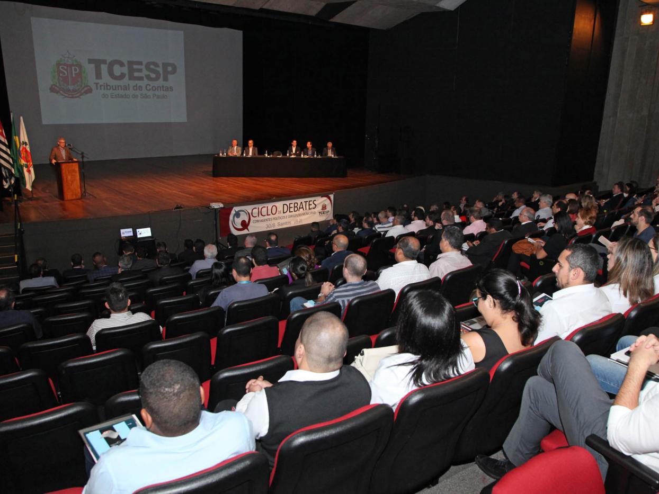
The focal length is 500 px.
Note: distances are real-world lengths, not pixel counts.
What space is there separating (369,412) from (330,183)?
36.6 feet

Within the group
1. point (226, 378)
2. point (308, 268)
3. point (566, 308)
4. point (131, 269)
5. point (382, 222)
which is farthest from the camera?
point (382, 222)

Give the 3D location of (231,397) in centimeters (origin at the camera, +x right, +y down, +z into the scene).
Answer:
(-47, 73, 240)

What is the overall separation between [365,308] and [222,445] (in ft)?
6.53

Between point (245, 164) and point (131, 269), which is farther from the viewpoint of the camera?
point (245, 164)

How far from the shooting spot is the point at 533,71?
37.5ft

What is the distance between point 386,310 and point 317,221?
7.63 meters

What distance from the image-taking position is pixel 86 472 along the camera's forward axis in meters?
2.22

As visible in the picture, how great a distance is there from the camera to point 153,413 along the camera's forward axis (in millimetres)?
1601

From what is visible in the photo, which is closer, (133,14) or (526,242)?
(526,242)

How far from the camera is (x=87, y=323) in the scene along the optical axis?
158 inches

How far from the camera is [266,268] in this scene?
5056 mm

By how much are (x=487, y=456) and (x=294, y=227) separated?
870cm

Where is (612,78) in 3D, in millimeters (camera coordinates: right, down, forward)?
(6843, -4090, 11913)

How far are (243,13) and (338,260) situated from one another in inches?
359

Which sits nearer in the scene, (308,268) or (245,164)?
(308,268)

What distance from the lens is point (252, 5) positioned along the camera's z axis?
37.6 ft

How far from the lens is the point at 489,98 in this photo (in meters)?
12.3

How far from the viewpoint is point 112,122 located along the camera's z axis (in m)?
14.2

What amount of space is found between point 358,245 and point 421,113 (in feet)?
26.0

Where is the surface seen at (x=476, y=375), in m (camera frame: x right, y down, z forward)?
(0.57, 0.50, 1.92)

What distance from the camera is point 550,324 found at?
2.75 meters

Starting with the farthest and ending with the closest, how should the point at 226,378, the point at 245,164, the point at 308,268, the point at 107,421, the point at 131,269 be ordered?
the point at 245,164
the point at 131,269
the point at 308,268
the point at 226,378
the point at 107,421
